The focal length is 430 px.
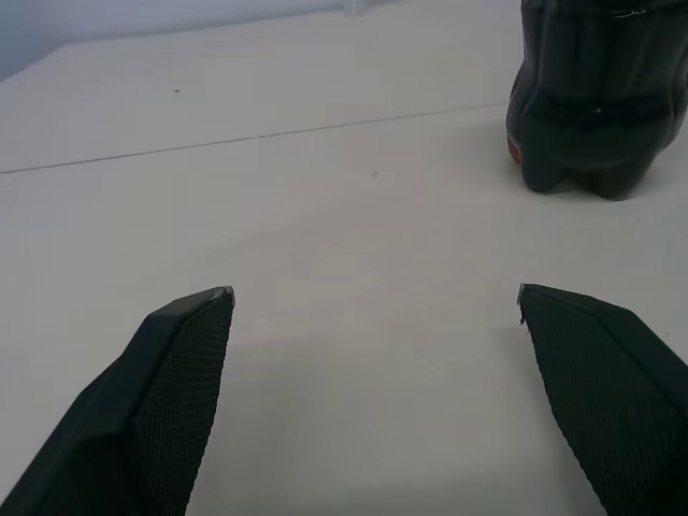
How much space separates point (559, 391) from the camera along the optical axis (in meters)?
0.085

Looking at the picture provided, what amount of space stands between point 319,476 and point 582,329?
0.207ft

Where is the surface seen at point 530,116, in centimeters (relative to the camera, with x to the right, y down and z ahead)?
(6.7, -5.2, 15.1)

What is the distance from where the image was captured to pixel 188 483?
0.242 feet

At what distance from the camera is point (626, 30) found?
0.117m

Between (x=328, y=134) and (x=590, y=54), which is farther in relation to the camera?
(x=328, y=134)

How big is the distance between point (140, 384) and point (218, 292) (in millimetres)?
37

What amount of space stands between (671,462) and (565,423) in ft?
0.079

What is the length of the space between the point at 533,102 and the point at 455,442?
0.119 meters

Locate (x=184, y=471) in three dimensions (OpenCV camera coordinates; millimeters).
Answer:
(-27, 36, 71)

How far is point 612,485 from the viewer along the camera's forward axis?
6.8 centimetres

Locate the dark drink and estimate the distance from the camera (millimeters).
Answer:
[587,106], 137 millimeters

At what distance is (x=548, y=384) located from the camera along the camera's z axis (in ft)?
0.291

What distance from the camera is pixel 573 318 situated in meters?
0.079

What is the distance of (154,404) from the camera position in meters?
0.062

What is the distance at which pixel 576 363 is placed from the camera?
77 millimetres

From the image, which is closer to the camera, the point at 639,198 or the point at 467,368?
the point at 467,368
